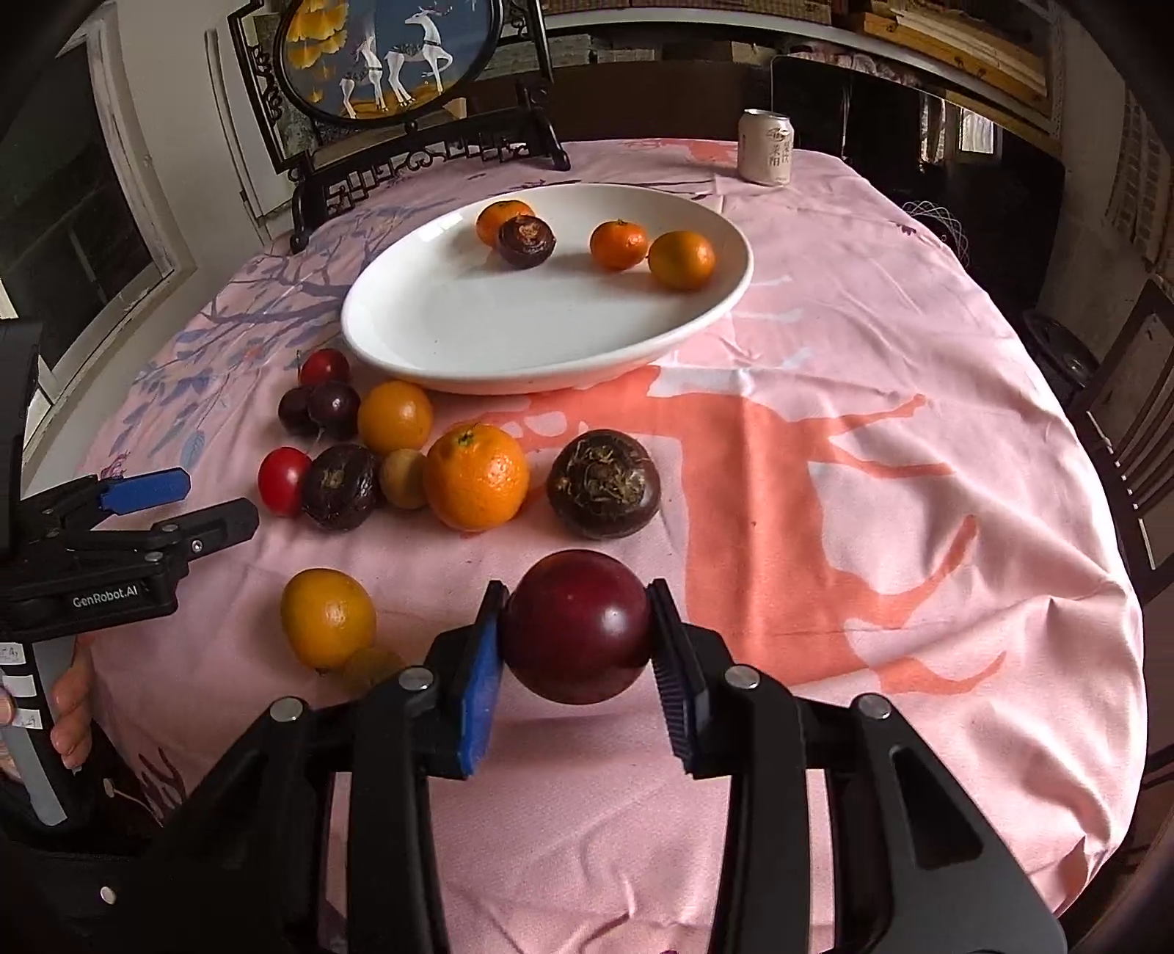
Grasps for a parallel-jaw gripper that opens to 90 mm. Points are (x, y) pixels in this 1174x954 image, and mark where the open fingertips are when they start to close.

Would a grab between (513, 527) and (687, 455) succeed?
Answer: No

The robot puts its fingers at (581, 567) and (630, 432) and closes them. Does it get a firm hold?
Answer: Yes

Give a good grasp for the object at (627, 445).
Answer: [[544, 547], [655, 442]]

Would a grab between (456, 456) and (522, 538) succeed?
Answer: Yes

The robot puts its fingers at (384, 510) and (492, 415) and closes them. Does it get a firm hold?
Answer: No

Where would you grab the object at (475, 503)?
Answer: [[426, 551], [539, 443]]

